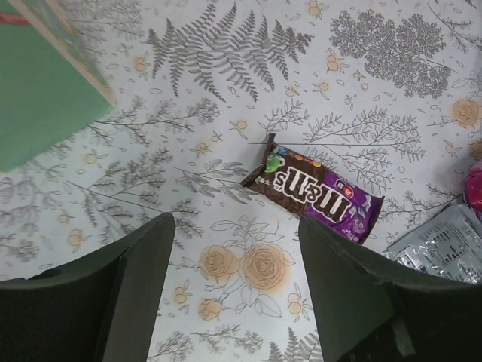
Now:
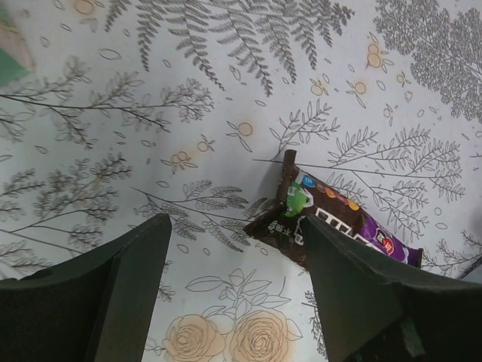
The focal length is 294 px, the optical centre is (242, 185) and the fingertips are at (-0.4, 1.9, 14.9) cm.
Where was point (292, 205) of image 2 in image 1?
[270, 166]
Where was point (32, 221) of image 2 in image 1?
[120, 190]
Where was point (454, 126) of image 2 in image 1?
[409, 103]
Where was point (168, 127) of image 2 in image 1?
[192, 129]
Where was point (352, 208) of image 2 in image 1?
[315, 165]
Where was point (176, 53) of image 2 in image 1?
[194, 84]
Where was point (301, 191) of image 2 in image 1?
[276, 157]
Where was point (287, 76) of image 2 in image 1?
[267, 87]
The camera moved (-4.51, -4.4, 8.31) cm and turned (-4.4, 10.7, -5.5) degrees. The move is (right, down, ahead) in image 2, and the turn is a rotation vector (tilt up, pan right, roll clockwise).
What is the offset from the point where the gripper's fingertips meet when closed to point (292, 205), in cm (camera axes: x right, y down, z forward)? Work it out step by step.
Same point in image 1: (270, 166)
Lens distortion: small
Corrected for the turn = (270, 166) rotated by (4.4, -10.7, 5.5) degrees = (218, 143)
Disparity in x = 218 - 292 = -74 px
Pixels from centre = 218 - 242 = -24 px
Depth = (focal length × move right - pixels from centre × move ahead) / disparity = (294 × (-4.51) - (-24) × 8.31) / (-74) = (-1325.94 - (-199.44)) / (-74) = -1126.5 / (-74) = 15.2 cm
Right of the camera = (x - centre x) × depth / focal length = (292 - 242) × 15.2 / 294 = 2.6 cm
Down from the camera = (y - centre y) × depth / focal length = (205 - 185) × 15.2 / 294 = 1.0 cm
From the fingertips = (right, down, depth) - fingertips = (2.6, 1.0, 15.2) - (-0.4, 1.9, 14.9) = (3.0, -0.9, 0.3) cm
Between the fingers? maybe
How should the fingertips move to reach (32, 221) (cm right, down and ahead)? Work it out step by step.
Same point in image 1: (120, 190)
Lens distortion: small
Corrected for the turn = (120, 190) rotated by (4.4, -10.7, 5.5) degrees = (50, 151)
Disparity in y = 151 - 221 = -70 px
Pixels from centre = 151 - 185 = -34 px
Depth = (focal length × move down - pixels from centre × move ahead) / disparity = (294 × (-4.4) - (-34) × 8.31) / (-70) = (-1293.6 - (-282.54)) / (-70) = -1011.06 / (-70) = 14.4 cm
Right of the camera ≈ -10.5 cm
Down from the camera ≈ 1.8 cm
From the fingertips = (right, down, depth) - fingertips = (-10.5, 1.8, 14.4) - (-0.4, 1.9, 14.9) = (-10.1, -0.1, -0.5) cm
Between the fingers? no
